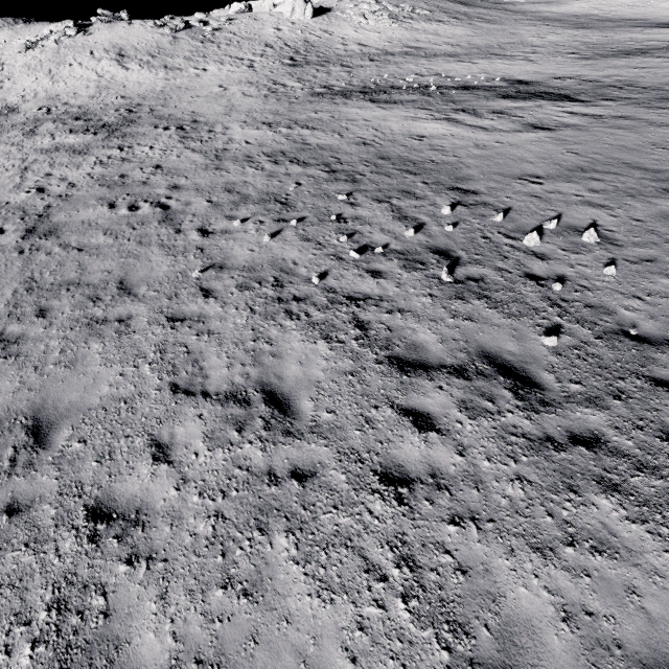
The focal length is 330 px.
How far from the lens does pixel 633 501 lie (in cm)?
423

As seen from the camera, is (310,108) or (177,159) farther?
(310,108)

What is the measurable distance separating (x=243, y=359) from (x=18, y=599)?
166 inches

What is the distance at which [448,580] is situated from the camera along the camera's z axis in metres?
3.81

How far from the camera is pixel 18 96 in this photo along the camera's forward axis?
29828 mm

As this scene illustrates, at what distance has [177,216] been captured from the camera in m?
11.5

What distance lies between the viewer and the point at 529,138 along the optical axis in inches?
584

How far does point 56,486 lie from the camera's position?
4.99m

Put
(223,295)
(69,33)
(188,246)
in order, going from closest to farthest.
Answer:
(223,295)
(188,246)
(69,33)

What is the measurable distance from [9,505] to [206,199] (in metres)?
10.7

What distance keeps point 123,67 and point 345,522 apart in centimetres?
4773

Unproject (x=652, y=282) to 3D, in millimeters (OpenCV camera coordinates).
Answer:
(6910, -1123, 7262)

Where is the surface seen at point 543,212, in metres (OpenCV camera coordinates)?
(6.16, -3.60, 9.88)

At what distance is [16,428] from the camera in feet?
19.1

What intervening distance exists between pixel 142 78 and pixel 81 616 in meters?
42.7

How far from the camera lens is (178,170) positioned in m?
14.8

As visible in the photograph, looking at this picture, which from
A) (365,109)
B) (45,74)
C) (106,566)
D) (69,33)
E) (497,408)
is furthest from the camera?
(69,33)

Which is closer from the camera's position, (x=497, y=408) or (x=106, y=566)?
(x=106, y=566)

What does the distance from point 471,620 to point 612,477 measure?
2672 mm

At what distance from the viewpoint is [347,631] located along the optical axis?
11.7 ft

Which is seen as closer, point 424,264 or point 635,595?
point 635,595

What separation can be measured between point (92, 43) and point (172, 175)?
41.4 metres

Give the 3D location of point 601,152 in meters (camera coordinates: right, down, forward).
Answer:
(10.41, -7.11, 13.04)
